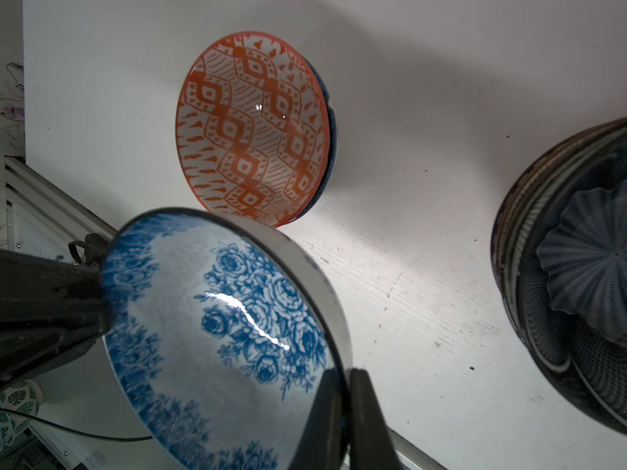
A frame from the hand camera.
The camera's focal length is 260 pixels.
How far back from the lens is pixel (47, 356)?
Options: 0.026 m | 0.068 m | 0.042 m | 0.112 m
0.112 m
Depth estimate for the orange bowl seen at (252, 126), please.
Options: 0.223 m | 0.155 m
0.223 m
does the blue floral bowl seen at (221, 325) exceed 0.3 m in distance from the camera
Options: Yes | No
No
From where the camera stands, is pixel (302, 317) or pixel (488, 361) closer?
Options: pixel (302, 317) | pixel (488, 361)
pixel (302, 317)
Depth of pixel (127, 145) from the viewer?
Options: 0.179 m | 0.328 m
0.328 m
Is pixel (214, 101) at less than 0.5 m from the camera?
Options: Yes | No
Yes
Pixel (314, 175) — depth?
Options: 0.337 m | 0.199 m
0.199 m
How far into the scene is pixel (486, 455), counting from the camera?
Options: 0.624 m | 1.057 m | 0.217 m | 0.368 m
0.217 m
